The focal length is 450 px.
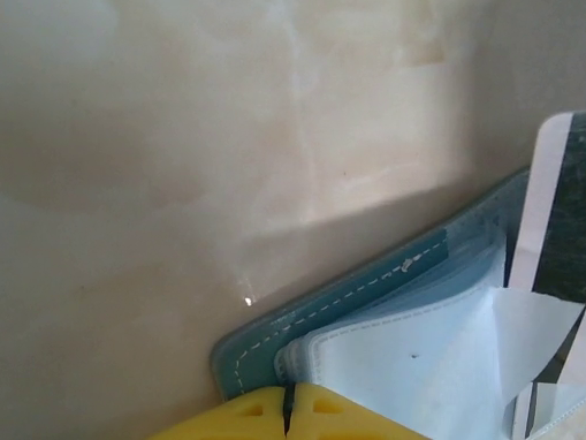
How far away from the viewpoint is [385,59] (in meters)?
0.085

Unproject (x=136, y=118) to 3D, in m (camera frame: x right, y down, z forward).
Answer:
(-0.022, -0.014, 0.063)

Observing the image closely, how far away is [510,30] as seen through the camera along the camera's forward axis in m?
0.103

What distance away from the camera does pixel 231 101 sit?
7.0cm

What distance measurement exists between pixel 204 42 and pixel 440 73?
0.052 meters

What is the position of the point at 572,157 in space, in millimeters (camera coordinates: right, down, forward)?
(50, -11, 82)

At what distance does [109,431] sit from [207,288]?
0.030 meters

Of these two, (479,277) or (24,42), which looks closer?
(24,42)

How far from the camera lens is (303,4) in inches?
2.86

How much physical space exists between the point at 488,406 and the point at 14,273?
120 millimetres

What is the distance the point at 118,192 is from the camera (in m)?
0.064

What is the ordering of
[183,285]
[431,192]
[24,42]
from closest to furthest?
[24,42]
[183,285]
[431,192]

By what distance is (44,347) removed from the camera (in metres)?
0.064

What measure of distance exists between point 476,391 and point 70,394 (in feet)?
0.321

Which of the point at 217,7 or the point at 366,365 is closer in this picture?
the point at 217,7

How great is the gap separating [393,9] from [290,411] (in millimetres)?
73

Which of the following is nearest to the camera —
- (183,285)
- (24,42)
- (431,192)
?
(24,42)

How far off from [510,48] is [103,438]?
0.379 feet

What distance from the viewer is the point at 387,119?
0.294ft

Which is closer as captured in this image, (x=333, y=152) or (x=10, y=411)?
(x=10, y=411)

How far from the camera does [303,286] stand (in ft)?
0.296

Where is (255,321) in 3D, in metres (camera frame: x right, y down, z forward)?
(-0.007, 0.019, 0.084)

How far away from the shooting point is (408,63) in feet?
0.291
